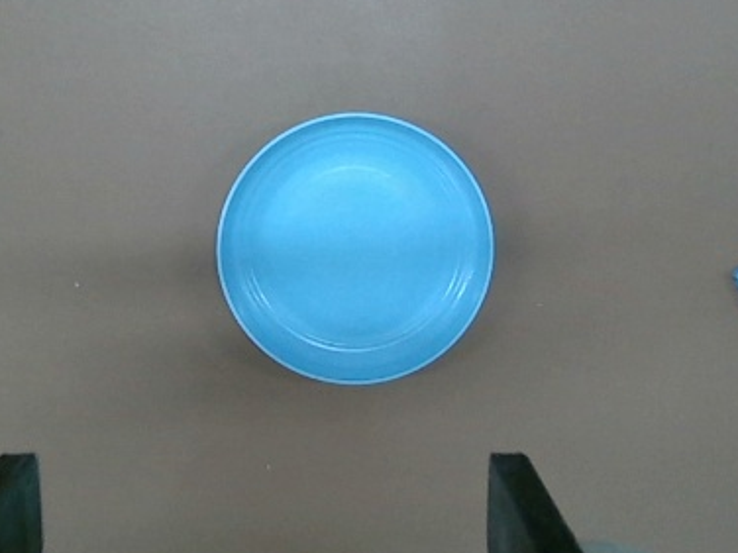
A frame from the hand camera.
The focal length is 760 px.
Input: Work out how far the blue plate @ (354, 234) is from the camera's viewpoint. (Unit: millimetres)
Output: 563 millimetres
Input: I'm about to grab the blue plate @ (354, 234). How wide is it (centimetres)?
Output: 19.7 centimetres
